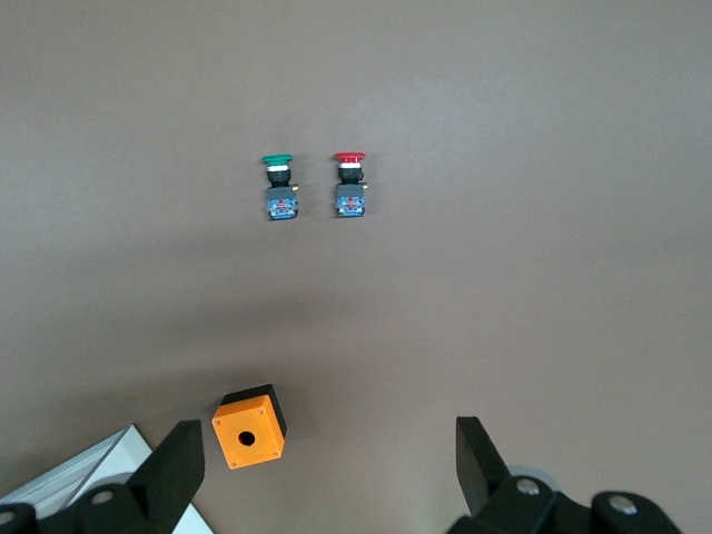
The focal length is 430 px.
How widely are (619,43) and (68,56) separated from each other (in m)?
0.670

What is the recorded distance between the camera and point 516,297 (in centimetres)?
59.4

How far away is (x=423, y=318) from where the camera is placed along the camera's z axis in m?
0.597

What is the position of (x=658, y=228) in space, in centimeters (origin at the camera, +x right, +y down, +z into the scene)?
(40.5, -5.4, 57.7)

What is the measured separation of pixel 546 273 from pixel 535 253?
33 mm

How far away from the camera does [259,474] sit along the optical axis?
64.5 cm

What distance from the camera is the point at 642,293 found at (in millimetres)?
597

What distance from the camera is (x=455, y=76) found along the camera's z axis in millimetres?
529

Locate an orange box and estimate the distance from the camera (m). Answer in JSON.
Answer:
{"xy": [248, 425], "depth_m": 0.557}

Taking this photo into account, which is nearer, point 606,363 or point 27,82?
point 27,82

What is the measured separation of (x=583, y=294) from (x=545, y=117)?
9.67 inches

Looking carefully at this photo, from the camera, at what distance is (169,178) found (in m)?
0.547

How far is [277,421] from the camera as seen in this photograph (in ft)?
1.945

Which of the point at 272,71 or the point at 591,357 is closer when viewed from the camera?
the point at 272,71

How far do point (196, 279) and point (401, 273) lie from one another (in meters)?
0.275

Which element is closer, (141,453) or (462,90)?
(462,90)

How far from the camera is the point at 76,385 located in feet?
1.986

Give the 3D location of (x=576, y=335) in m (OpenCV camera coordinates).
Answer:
(0.310, 0.095, 0.608)
